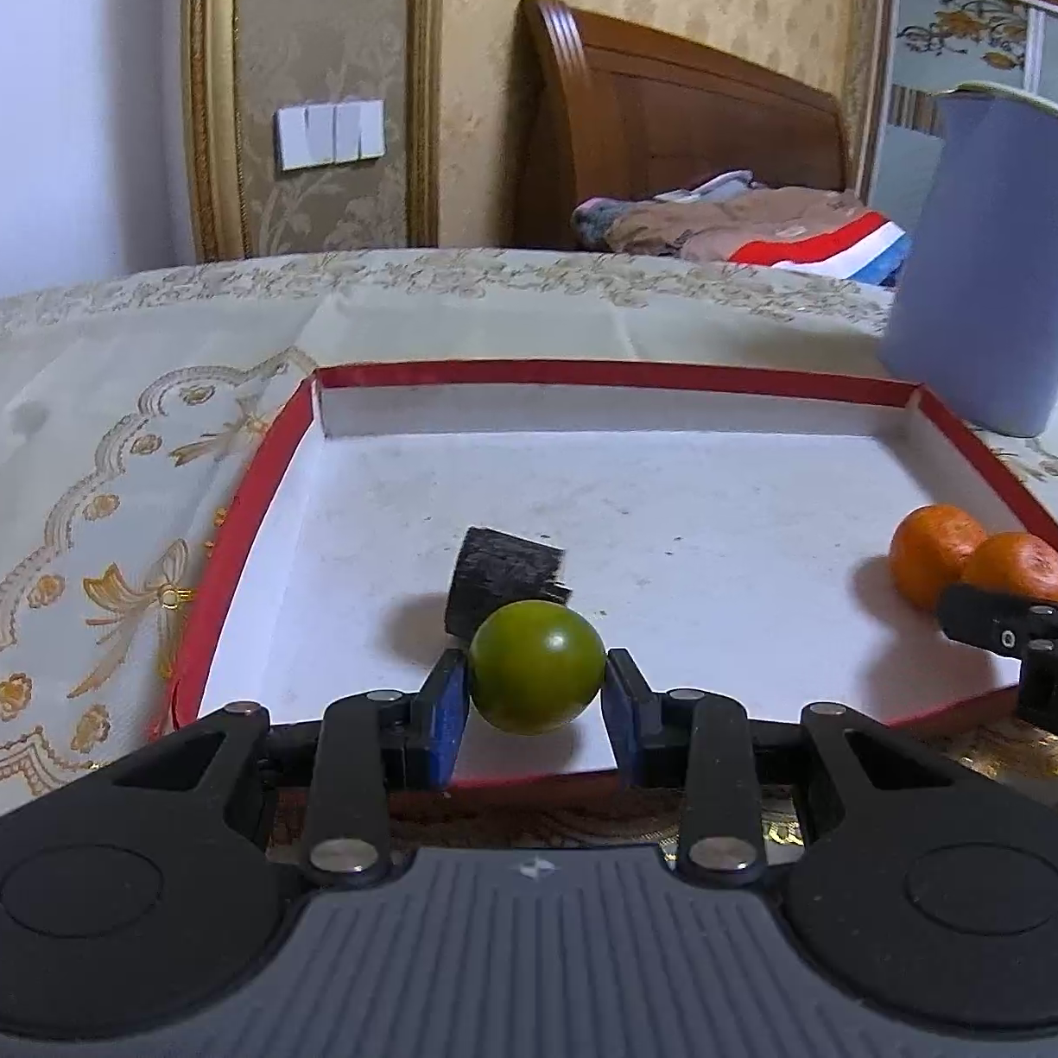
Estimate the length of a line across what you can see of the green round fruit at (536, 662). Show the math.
Physical size ≈ 3.1 cm
Edge pixels: (536, 600), (536, 734)
Apparent size = 734 − 600 = 134 px
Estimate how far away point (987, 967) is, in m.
0.04
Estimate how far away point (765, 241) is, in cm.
103.9
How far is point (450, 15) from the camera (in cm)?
83.4
